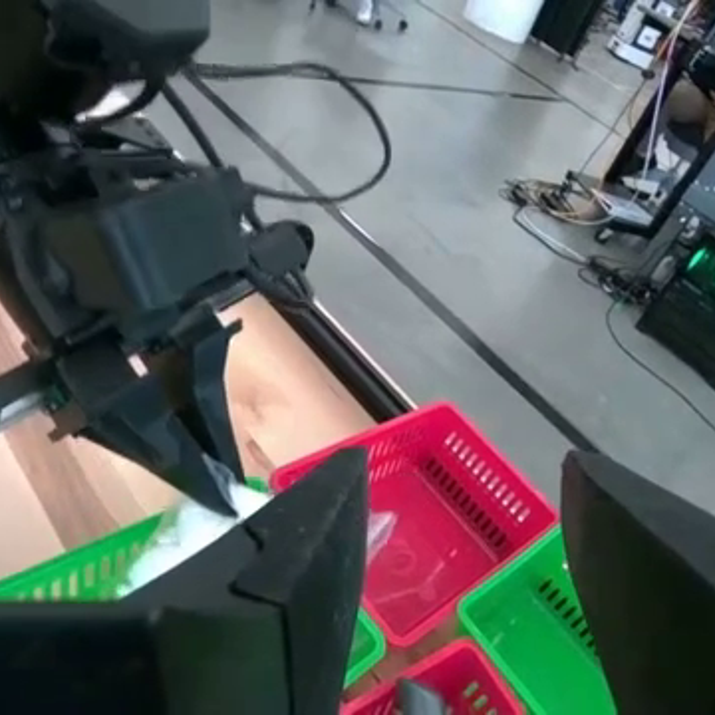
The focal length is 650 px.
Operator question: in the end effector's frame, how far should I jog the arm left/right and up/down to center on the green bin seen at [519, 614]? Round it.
You'd move 6 cm to the right and 23 cm down.
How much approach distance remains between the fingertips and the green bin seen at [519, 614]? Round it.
Something like 23 cm.
